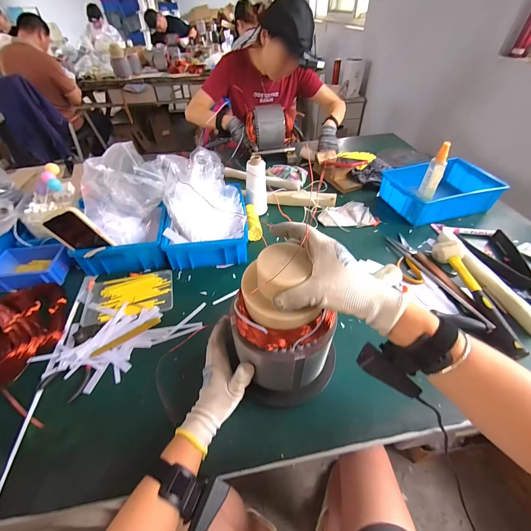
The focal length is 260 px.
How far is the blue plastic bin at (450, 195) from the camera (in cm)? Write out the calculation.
Edge pixels: (384, 202), (501, 180)
Actual size ≈ 36.9 cm
Size in pixels = √((501 − 384)² + (202 − 180)²) = 119 px
Distance = focal length × actual size ÷ size in pixels = 260 × 36.9 ÷ 119 = 80.6 cm
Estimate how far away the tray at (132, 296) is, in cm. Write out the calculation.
Edge pixels: (83, 307), (172, 290)
Actual size ≈ 20.4 cm
Size in pixels = √((172 − 83)² + (307 − 290)²) = 91 px
Distance = focal length × actual size ÷ size in pixels = 260 × 20.4 ÷ 91 = 58.3 cm
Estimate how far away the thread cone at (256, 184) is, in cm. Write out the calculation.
Edge pixels: (255, 154), (258, 215)
Actual size ≈ 18.1 cm
Size in pixels = √((258 − 255)² + (215 − 154)²) = 61 px
Distance = focal length × actual size ÷ size in pixels = 260 × 18.1 ÷ 61 = 77.1 cm
